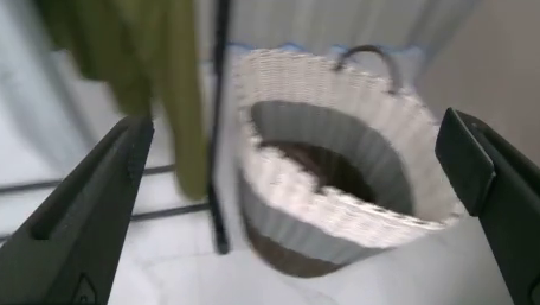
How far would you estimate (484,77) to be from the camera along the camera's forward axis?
129.5 centimetres

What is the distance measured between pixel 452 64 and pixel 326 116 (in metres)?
0.720

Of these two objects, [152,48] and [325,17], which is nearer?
[152,48]

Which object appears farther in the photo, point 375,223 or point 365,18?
point 365,18

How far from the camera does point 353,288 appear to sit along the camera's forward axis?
1060mm

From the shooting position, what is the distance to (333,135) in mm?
1043

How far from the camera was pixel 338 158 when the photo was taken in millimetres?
1083

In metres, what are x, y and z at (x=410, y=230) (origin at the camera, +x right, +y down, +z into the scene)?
(0.241, 0.134, 0.673)

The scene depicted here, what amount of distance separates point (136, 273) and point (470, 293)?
919mm

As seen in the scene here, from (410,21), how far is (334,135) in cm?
85.3

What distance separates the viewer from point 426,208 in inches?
31.43

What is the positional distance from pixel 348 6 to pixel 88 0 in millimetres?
1141

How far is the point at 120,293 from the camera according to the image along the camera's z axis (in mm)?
948

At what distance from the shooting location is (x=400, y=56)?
170.2 cm

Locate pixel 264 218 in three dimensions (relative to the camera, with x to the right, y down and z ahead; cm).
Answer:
(-1.5, 14.6, 86.2)

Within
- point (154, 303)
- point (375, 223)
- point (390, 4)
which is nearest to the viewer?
point (375, 223)

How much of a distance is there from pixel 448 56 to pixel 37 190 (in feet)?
4.733

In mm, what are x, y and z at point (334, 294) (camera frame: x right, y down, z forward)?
(169, 377, 1044)

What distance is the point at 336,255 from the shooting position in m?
0.856

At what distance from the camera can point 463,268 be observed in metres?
1.148

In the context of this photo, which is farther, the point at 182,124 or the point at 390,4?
the point at 390,4

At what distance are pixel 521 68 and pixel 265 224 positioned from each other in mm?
930

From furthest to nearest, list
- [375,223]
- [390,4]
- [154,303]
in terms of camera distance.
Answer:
1. [390,4]
2. [154,303]
3. [375,223]
